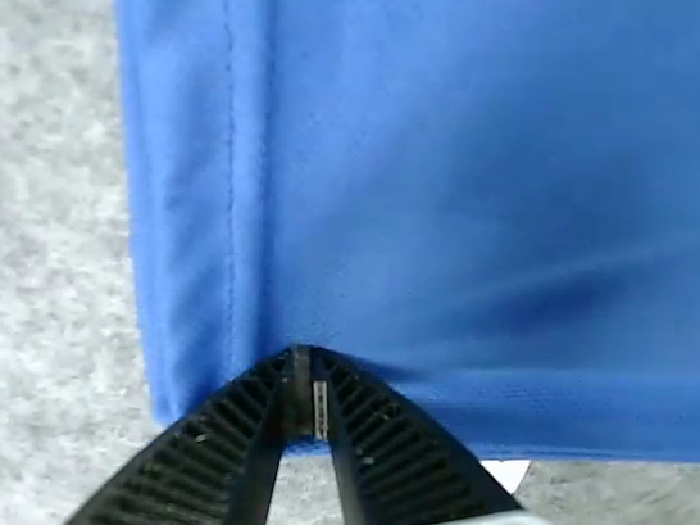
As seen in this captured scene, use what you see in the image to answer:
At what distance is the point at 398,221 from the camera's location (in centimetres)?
11.1

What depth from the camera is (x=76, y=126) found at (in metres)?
0.101

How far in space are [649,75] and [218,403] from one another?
9.3 cm

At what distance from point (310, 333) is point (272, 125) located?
1.73 inches

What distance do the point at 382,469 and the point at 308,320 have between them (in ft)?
0.124

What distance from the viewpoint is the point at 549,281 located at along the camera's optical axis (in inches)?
4.68

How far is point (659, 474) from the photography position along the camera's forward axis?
0.150m

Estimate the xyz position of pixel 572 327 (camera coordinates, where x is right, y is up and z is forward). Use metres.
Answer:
(0.046, -0.014, 0.124)

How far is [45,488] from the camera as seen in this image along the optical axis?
5.70 inches

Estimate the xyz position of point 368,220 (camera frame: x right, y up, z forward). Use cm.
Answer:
(0.4, 0.8, 11.1)

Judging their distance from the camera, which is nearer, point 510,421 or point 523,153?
point 523,153

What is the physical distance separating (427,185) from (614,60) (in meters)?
0.036

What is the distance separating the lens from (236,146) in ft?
0.328

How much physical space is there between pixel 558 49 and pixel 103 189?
0.083 m

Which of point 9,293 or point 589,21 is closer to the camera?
point 589,21

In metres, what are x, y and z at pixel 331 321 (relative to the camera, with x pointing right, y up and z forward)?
(-0.004, -0.012, 0.120)

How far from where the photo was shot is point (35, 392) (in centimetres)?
13.0

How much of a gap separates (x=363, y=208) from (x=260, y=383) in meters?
0.039

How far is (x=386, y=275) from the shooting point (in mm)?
116

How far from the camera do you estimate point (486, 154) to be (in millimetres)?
106

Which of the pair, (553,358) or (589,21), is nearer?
(589,21)
